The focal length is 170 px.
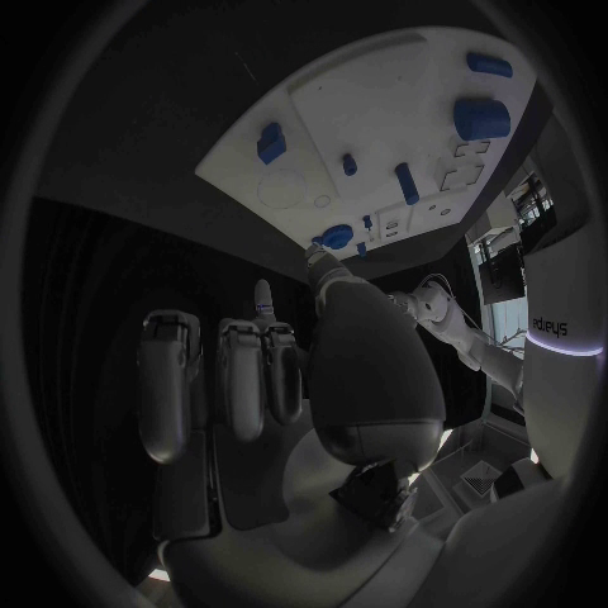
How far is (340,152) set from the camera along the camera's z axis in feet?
0.447

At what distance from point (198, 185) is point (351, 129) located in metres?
0.168

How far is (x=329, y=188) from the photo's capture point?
0.200m

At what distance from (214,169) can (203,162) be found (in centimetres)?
1.3

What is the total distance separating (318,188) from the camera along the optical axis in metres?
0.198

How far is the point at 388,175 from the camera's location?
0.165 meters

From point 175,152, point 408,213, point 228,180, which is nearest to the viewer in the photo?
point 175,152

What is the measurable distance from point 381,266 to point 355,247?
26.7cm

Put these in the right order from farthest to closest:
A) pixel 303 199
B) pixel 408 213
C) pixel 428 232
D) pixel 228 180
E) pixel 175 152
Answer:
pixel 428 232, pixel 408 213, pixel 303 199, pixel 228 180, pixel 175 152

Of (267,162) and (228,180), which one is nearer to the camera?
(267,162)

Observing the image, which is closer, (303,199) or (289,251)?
(303,199)

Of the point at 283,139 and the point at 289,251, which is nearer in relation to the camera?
the point at 283,139

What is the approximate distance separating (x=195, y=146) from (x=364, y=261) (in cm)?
49.4

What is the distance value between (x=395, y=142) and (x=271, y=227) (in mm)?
207

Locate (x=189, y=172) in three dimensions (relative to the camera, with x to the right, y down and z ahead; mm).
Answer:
(-118, -112, 138)

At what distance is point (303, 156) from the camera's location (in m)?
0.151

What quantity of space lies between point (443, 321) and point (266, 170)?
54.4 centimetres

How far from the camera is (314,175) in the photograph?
17.7cm

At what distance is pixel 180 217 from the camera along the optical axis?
19.0 cm

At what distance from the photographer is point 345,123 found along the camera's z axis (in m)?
0.108

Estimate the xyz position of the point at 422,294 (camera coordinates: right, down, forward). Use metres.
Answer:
(0.345, -0.021, 0.408)

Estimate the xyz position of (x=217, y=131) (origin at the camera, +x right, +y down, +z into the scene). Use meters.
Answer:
(-0.074, -0.123, 0.110)

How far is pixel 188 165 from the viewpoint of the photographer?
0.129 m
